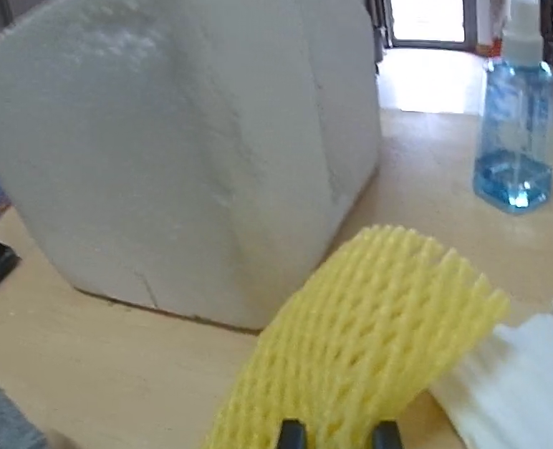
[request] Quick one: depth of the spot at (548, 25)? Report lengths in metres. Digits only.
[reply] 2.197
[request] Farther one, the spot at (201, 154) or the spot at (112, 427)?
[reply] spot at (112, 427)
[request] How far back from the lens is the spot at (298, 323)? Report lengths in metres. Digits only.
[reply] 0.135
